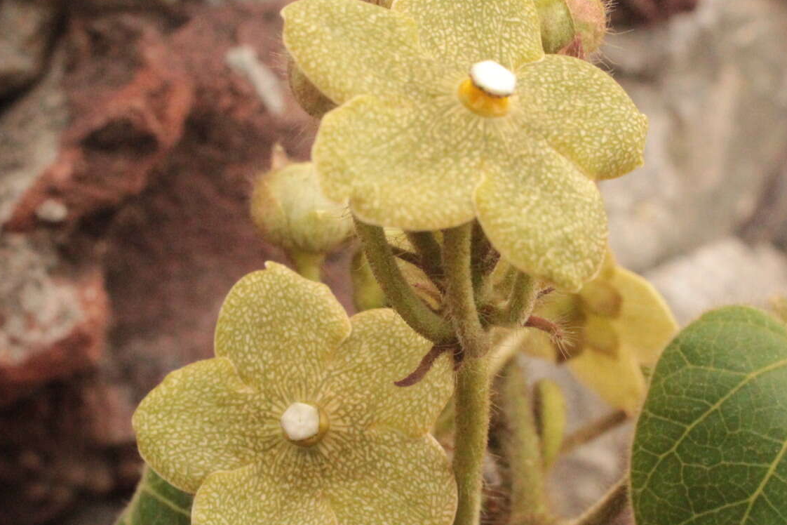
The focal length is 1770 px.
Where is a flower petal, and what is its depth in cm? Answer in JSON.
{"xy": [400, 161], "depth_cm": 14.1}
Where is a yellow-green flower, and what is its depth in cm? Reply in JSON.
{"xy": [465, 116], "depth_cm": 14.6}
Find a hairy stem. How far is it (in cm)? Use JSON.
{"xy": [399, 286], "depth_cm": 14.7}
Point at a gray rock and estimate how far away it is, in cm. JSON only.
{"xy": [732, 111], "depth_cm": 35.8}
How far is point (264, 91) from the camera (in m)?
0.266
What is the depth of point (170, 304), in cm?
26.7
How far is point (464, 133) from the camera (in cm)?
14.5
